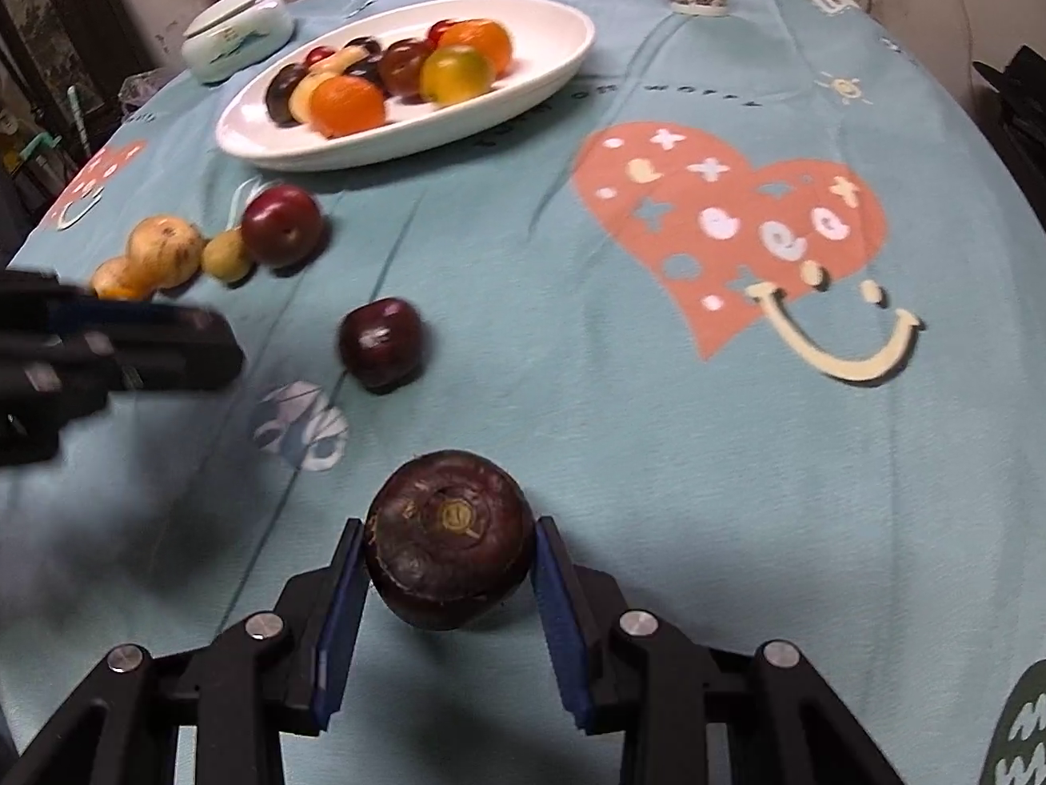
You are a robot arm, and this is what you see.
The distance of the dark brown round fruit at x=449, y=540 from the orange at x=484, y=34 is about 283 millimeters.
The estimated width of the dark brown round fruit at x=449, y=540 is 41 millimeters.
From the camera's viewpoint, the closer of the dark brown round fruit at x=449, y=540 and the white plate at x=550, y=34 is the dark brown round fruit.
